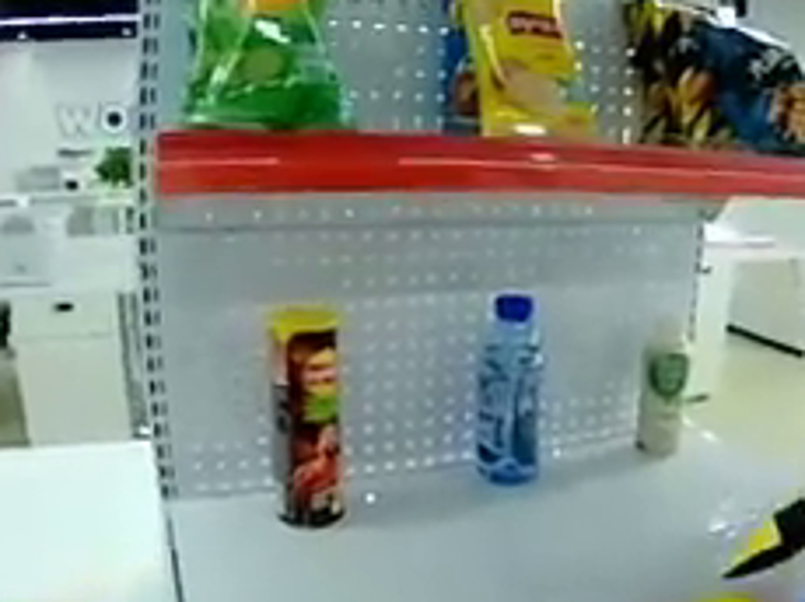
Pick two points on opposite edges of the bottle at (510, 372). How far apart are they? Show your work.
Actual size ~ 20.6 cm
Edge pixels: (506, 481), (514, 295)
Size in the image = sqrt((514 - 506)**2 + (481 - 295)**2) = 186 px
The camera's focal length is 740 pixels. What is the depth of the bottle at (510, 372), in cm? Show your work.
Depth = focal length * actual size / size in the image = 740 * 20.6 / 186 = 82.0 cm
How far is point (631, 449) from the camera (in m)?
0.91
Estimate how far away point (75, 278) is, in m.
2.31
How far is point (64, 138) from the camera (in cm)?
534.1
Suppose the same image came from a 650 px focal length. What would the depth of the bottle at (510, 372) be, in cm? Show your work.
Depth = focal length * actual size / size in the image = 650 * 20.6 / 186 = 72.0 cm
